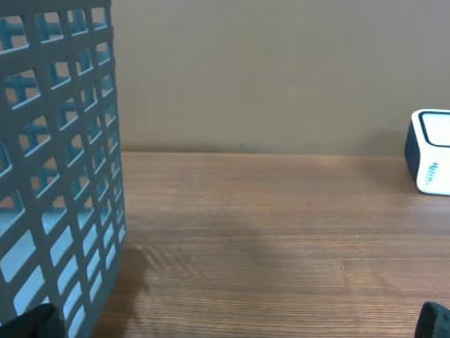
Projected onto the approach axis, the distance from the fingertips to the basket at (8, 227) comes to 6.2 cm.
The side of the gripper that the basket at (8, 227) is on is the left.
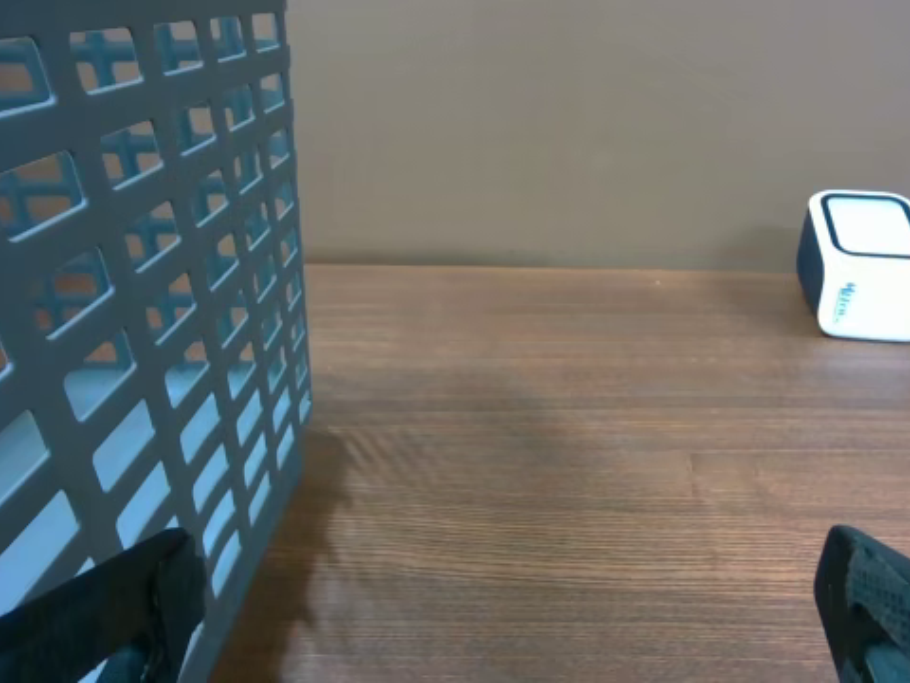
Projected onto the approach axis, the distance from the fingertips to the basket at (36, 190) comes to 27.1 cm.
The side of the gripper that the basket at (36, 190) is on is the left.
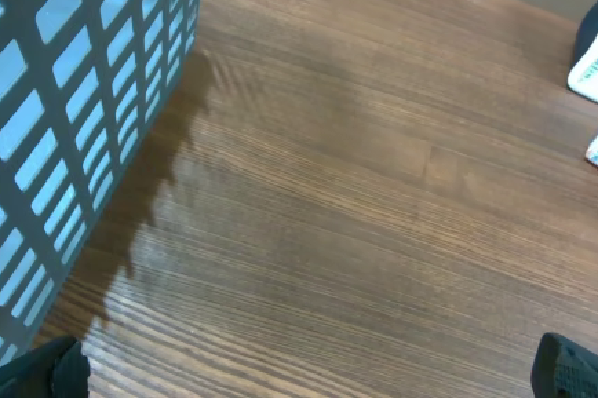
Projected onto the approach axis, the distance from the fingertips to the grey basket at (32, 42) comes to 8.0 cm.
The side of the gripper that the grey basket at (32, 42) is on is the left.
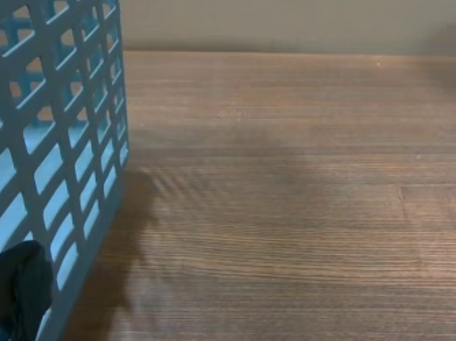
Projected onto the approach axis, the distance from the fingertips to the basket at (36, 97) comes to 10.3 cm.
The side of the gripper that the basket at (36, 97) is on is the left.
